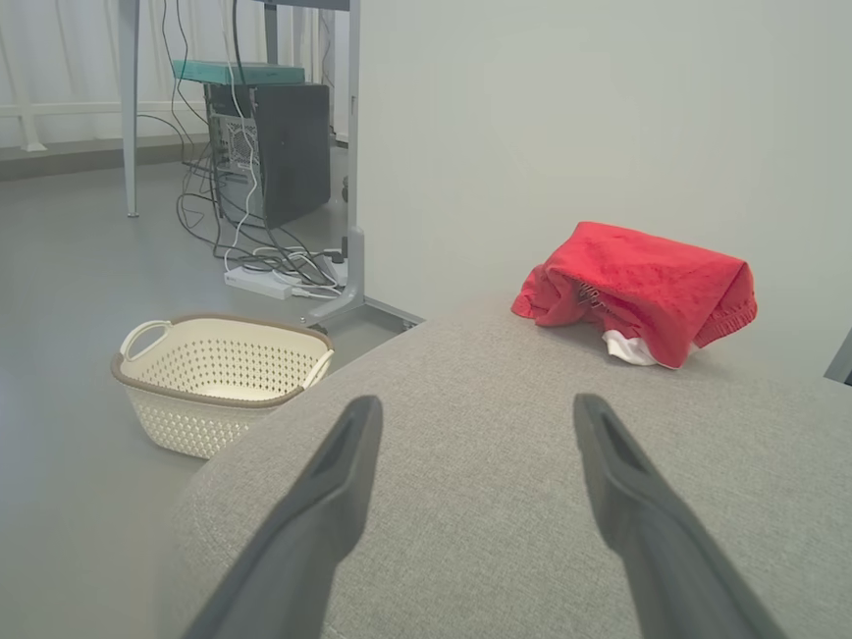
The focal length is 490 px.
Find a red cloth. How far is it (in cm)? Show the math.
Pixel: (666, 292)
Edges: (546, 261), (743, 326)
Apparent span = sqrt((743 - 546)^2 + (326 - 261)^2) = 207 px
Actual span: about 17.8 cm
Distance = focal length * actual span / apparent span = 490 * 17.8 / 207 = 42.1 cm
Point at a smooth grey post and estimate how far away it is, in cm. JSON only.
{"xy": [126, 57], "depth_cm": 141.3}
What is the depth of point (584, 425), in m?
0.098
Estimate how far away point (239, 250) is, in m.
1.519
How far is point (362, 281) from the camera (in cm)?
119.2
